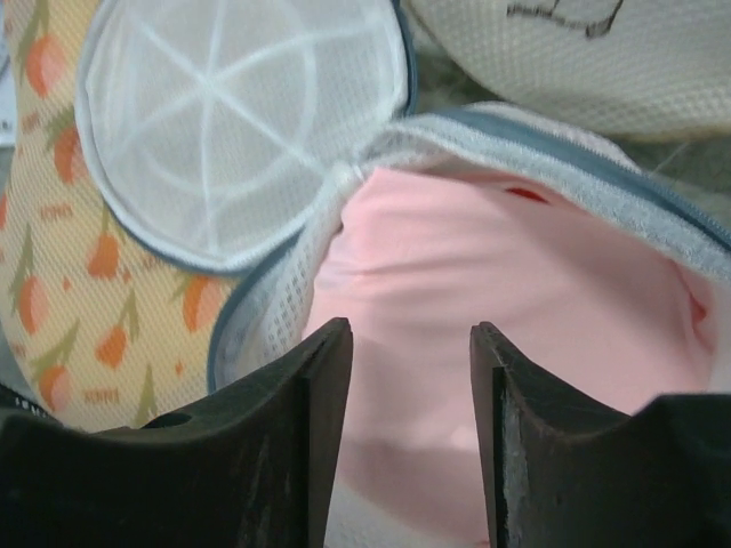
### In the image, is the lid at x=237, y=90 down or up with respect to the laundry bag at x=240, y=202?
up

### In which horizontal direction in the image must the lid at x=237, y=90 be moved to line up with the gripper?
right

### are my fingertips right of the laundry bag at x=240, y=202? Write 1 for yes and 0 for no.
1

